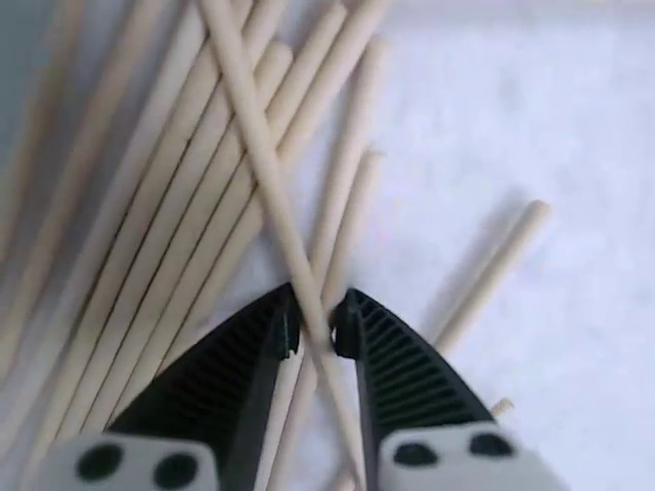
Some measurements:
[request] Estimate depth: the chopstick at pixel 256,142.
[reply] 11.2 cm
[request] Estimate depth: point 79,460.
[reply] 7.1 cm
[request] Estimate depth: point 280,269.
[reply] 13.4 cm
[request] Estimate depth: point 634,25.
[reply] 10.8 cm
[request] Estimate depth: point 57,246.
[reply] 12.4 cm
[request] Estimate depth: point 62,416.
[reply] 14.6 cm
